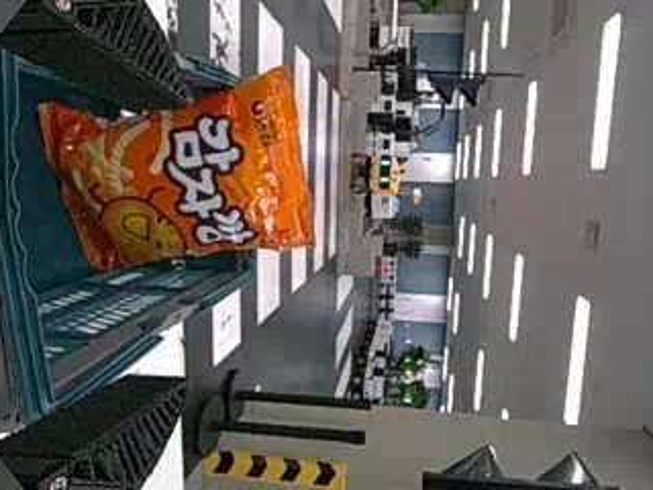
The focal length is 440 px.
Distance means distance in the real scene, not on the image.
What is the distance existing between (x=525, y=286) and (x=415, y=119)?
5.45 meters

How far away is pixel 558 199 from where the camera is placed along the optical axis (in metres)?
4.65

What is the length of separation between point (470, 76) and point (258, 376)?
4.80 meters

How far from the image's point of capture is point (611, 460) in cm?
243.3

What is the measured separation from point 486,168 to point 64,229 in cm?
925.0

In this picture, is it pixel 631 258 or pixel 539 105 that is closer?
pixel 631 258

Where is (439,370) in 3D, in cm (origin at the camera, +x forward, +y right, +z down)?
(1251.6, 326.8, 360.9)

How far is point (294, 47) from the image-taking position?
3.83 metres

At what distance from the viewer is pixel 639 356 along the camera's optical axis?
286.0cm

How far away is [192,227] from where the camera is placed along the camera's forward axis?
16.26 inches

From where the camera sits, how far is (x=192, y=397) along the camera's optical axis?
2.34 meters

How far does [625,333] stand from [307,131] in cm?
325.3

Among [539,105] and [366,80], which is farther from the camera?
[366,80]

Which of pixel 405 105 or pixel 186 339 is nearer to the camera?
pixel 186 339

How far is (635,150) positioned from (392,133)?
6.12 meters

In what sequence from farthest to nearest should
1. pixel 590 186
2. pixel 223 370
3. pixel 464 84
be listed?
pixel 464 84 → pixel 590 186 → pixel 223 370

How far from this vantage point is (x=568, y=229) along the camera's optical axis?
4.29 metres

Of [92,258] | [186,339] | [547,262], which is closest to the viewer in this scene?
[92,258]

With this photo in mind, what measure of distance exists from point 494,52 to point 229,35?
7.54m

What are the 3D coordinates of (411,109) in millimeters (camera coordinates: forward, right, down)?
(9655, 1885, -3007)

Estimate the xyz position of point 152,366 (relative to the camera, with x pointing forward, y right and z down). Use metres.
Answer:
(0.589, -0.225, 0.158)

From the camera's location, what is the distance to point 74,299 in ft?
1.25

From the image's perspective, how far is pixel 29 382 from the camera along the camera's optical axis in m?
0.21
